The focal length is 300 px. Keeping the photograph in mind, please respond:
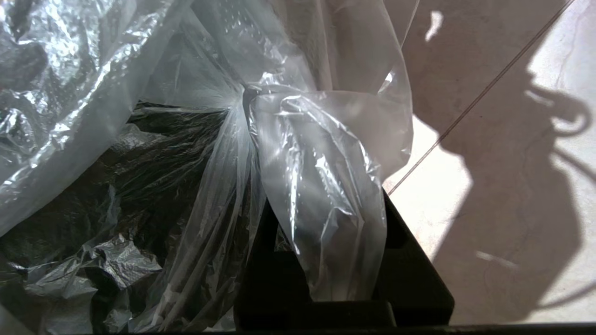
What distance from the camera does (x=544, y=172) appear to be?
273 millimetres

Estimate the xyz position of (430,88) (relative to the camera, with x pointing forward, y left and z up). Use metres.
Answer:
(0.282, -0.123, 0.075)

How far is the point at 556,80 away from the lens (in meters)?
0.24

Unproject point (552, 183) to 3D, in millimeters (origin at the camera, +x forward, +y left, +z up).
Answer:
(274, -234, -15)

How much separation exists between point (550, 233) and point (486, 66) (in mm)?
179

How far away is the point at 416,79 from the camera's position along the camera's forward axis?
0.28 metres

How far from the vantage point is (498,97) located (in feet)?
0.86

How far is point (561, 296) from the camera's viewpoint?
31.5 centimetres

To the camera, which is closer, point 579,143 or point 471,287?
point 579,143

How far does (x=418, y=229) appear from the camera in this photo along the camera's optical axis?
0.35m

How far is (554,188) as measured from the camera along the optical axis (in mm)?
275

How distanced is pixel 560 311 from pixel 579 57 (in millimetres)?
266

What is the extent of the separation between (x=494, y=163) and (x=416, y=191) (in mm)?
80

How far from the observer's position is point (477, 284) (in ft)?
1.15

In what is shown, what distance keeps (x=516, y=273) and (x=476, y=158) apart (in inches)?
5.68

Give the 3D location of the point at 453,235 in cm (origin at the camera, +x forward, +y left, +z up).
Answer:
(33.6, -17.4, -7.6)

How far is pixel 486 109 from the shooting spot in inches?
10.69

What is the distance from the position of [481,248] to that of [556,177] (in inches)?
4.11

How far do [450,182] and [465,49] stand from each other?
13.1cm
